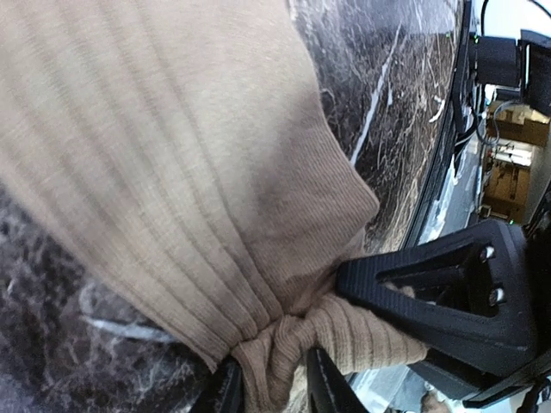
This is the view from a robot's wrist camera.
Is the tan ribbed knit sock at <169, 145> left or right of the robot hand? left
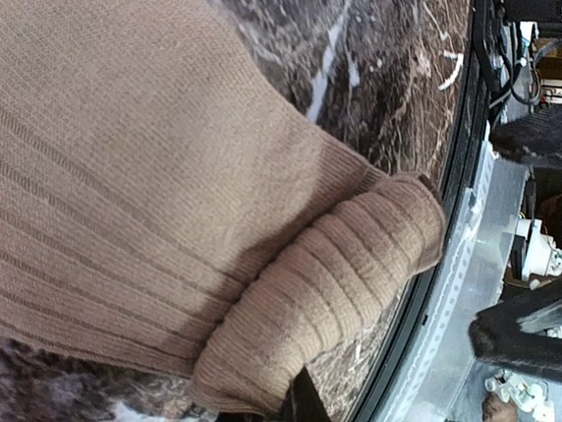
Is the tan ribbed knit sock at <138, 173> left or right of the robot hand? left
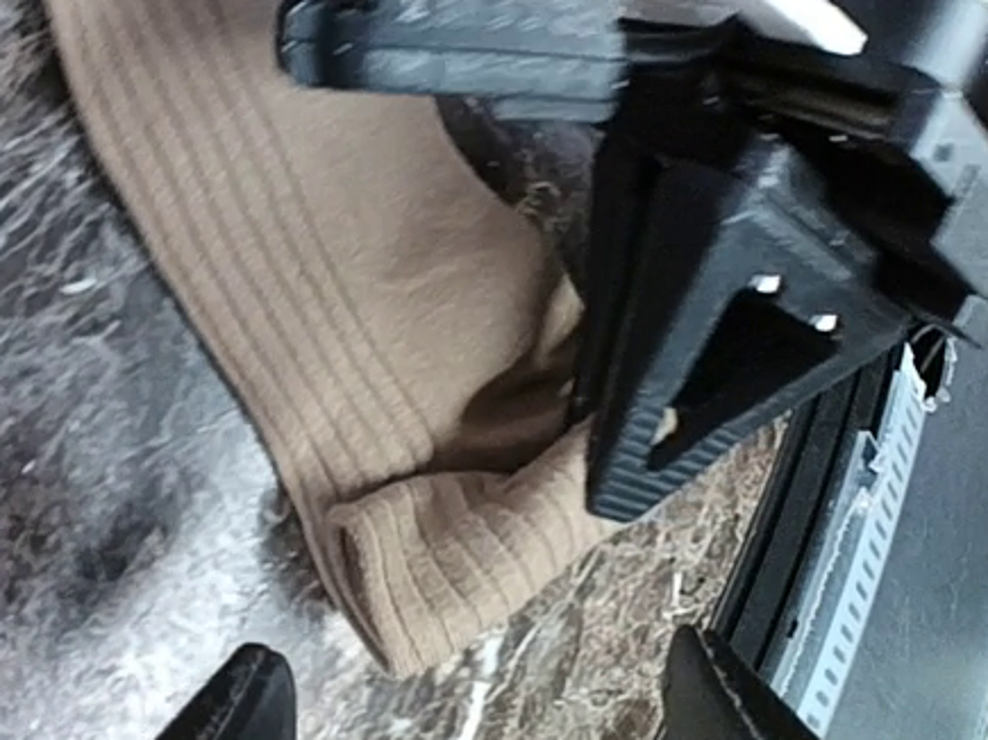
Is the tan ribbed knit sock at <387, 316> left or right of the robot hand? left
